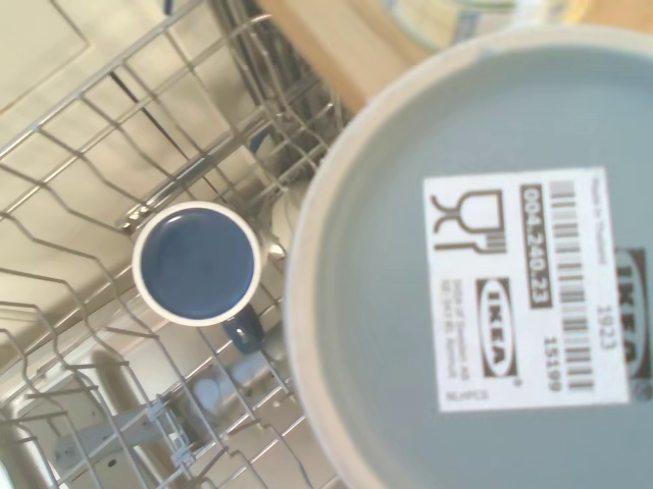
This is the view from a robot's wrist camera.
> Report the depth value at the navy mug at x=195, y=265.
41.2 cm
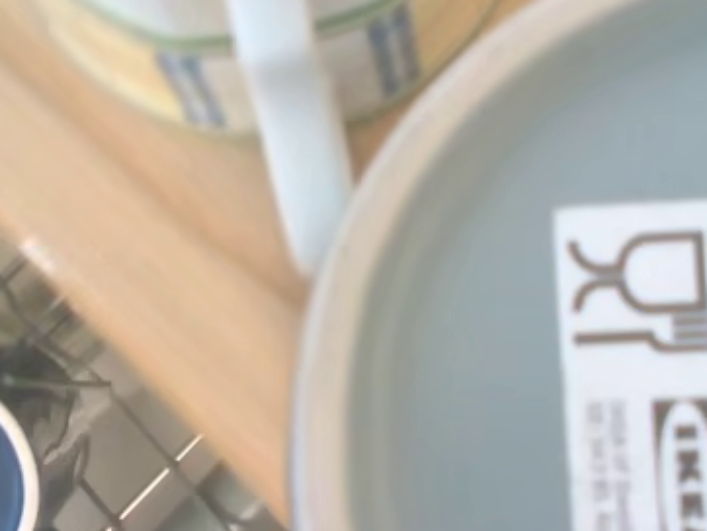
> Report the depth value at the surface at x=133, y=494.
45.9 cm
